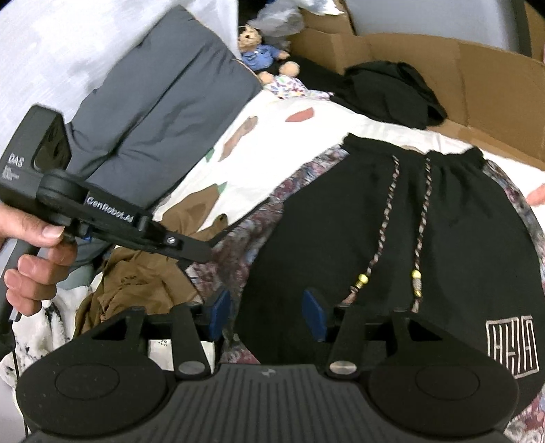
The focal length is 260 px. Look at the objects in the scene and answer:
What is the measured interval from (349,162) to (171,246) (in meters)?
0.39

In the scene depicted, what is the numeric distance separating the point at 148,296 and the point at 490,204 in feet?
1.96

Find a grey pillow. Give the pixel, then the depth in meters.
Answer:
(161, 101), 0.625 meters

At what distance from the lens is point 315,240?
398 millimetres

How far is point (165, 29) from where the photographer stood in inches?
22.52

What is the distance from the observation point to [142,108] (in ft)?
1.99

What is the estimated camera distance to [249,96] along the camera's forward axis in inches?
27.92

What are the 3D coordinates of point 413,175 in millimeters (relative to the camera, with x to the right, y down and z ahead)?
(230, -77, 372)

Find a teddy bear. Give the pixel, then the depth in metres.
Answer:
[263, 55], 0.764 metres

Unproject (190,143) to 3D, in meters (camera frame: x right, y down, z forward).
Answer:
(-0.241, -0.232, 0.710)

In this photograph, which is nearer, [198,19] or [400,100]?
[400,100]

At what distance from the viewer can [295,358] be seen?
27.8 centimetres

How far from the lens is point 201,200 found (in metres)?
0.62

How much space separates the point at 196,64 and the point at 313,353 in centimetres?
76.2

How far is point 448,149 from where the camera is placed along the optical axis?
402 millimetres

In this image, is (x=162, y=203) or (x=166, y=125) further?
(x=162, y=203)

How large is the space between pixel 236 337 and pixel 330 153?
0.38m

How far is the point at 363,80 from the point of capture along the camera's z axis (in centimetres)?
54.1

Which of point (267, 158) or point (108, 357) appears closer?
point (108, 357)
